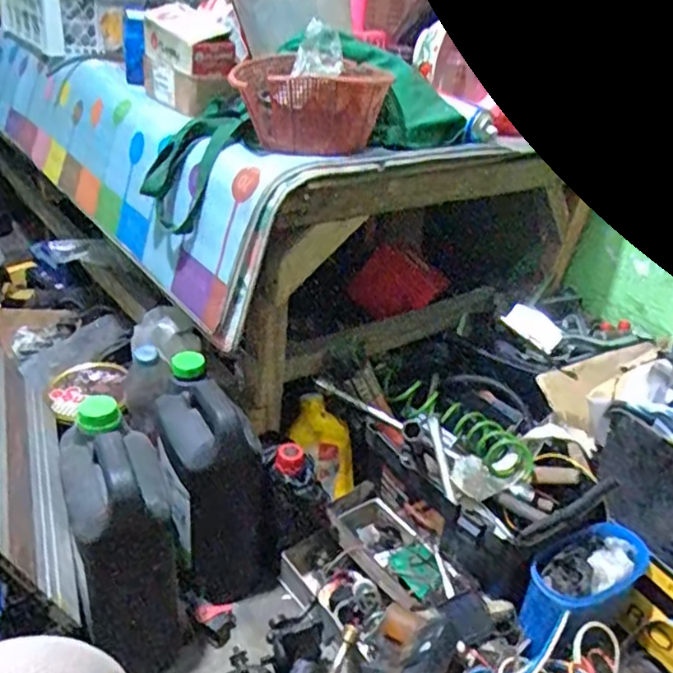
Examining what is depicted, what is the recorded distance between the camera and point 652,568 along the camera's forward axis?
0.878 metres

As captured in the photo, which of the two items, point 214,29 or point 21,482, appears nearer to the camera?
point 21,482

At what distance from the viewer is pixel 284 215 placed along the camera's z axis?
31.18 inches

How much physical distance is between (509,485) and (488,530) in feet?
0.460

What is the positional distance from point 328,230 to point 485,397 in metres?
0.465

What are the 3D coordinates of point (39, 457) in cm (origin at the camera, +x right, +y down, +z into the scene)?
(-41.3, 16.8, 89.6)

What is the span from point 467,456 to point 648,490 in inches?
10.03

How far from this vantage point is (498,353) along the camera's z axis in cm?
114.1

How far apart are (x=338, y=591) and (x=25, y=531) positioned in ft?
1.384

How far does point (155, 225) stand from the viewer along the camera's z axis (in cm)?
93.6

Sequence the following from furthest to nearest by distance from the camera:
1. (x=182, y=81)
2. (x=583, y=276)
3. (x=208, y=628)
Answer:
(x=583, y=276)
(x=182, y=81)
(x=208, y=628)

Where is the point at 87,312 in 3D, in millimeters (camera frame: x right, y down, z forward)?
(-533, -52, 1381)

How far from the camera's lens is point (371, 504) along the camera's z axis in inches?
41.70

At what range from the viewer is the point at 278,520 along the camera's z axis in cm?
94.2

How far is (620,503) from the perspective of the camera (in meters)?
0.893

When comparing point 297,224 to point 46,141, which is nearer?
point 297,224

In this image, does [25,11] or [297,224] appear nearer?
[297,224]

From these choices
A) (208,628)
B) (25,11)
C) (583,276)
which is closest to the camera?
(208,628)

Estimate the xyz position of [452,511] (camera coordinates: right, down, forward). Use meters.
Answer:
(0.162, 0.245, 0.905)

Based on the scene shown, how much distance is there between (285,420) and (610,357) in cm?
54.6

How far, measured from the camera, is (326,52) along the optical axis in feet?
2.732

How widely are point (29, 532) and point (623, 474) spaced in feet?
2.460

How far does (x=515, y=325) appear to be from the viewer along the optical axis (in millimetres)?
1129
